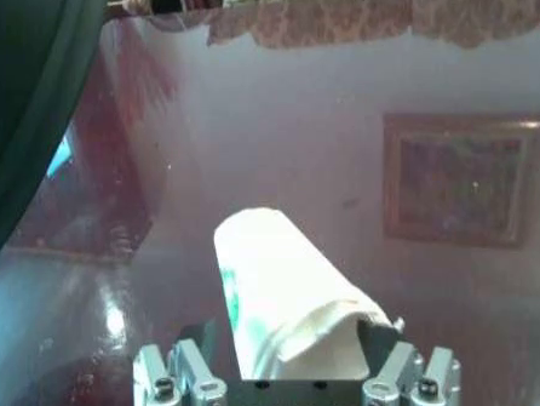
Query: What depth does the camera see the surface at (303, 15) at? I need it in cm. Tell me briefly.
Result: 74.1 cm.
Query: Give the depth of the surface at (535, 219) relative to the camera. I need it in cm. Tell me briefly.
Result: Depth: 30.4 cm.
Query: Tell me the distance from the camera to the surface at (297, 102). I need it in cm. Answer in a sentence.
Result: It's roughly 50.1 cm from the lens.
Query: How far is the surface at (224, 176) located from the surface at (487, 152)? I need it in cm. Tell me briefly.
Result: Looks like 25.4 cm.
